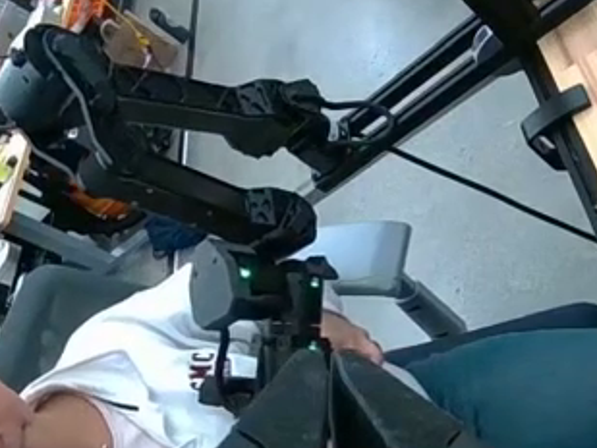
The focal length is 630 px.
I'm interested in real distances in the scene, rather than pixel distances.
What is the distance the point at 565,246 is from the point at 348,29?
1349 mm

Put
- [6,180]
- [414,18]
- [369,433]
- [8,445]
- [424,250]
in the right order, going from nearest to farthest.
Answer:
[369,433] → [8,445] → [424,250] → [414,18] → [6,180]

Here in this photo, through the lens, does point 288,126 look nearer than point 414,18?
Yes

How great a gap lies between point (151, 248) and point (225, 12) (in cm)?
143.7

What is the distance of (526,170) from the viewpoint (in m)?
1.53

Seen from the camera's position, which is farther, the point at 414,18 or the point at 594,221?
the point at 414,18

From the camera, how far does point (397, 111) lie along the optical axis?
0.73 meters

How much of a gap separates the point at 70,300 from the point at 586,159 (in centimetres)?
62.0

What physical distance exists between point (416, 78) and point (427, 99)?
0.132ft

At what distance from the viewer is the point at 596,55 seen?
56.8 cm

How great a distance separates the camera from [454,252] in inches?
62.87

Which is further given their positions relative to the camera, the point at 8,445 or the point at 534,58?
the point at 534,58

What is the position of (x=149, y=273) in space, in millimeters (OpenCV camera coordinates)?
(-695, 232, 2896)

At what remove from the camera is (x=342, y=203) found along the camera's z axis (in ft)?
6.65

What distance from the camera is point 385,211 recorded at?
6.103 feet

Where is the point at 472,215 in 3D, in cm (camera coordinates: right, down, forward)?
(43.6, -1.9, 160.5)

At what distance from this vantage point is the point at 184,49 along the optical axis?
3.76 meters

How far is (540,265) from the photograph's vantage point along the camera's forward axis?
139.6cm

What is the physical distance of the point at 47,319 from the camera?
77.5cm

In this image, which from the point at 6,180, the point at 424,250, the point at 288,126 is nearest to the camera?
the point at 288,126

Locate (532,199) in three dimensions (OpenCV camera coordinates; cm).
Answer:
(54.0, -5.3, 148.1)

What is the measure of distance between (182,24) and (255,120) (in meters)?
3.63

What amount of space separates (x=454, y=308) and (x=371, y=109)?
0.90 meters
